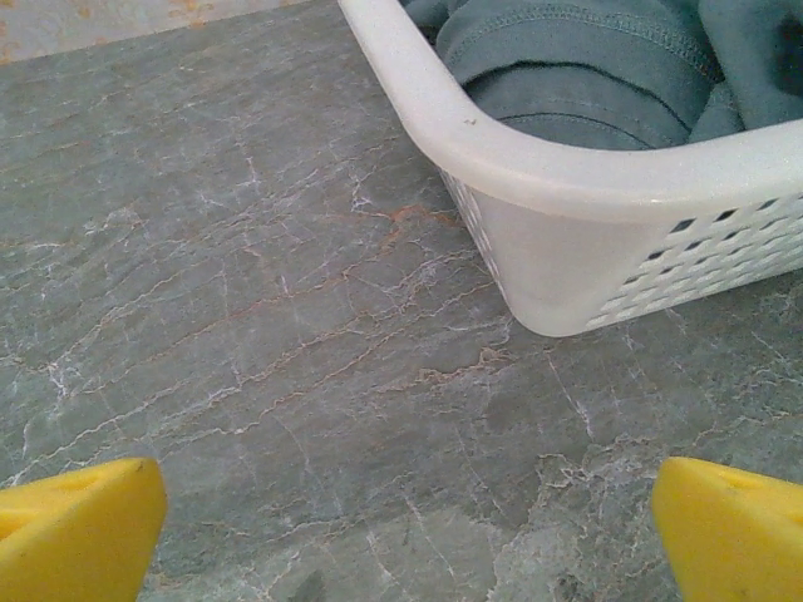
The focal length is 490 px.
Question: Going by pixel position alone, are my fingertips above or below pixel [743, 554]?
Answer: Above

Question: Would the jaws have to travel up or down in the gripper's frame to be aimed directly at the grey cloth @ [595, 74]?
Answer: Up

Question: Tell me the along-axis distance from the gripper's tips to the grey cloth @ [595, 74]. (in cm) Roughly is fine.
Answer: 13 centimeters

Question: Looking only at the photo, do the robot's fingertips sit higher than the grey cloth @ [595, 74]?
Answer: No

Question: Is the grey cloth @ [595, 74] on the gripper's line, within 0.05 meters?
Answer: No

